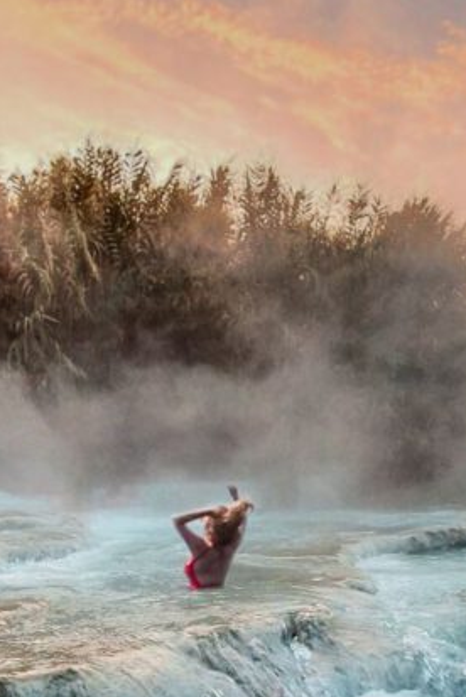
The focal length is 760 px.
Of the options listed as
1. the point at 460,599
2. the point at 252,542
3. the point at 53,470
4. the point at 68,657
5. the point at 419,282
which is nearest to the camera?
the point at 68,657

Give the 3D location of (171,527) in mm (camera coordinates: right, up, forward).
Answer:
(-799, -2320, 9586)

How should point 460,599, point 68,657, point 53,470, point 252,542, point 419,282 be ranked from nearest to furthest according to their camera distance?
point 68,657, point 460,599, point 252,542, point 53,470, point 419,282

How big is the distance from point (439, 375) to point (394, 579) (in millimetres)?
10827

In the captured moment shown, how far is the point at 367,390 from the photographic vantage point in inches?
630

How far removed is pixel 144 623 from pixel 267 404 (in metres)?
11.9

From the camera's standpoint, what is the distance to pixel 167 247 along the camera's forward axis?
1604 centimetres

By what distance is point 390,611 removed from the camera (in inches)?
184

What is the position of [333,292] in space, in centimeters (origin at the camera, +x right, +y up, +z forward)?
(207, 103, 1667)

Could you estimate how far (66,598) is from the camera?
480cm

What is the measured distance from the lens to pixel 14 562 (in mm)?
6326

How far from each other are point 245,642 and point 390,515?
885cm

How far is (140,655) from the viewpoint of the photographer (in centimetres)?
321

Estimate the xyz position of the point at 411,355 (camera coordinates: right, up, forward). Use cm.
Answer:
(370, -25, 1645)

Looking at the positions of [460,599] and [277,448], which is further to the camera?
[277,448]

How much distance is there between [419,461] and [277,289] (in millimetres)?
4599

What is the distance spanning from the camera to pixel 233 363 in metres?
16.0

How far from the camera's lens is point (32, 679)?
2821 millimetres

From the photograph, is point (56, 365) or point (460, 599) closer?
point (460, 599)

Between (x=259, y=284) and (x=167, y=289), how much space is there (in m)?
1.93

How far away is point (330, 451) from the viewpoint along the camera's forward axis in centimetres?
1550

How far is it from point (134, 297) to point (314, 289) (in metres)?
3.77

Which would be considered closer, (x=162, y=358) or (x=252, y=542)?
(x=252, y=542)
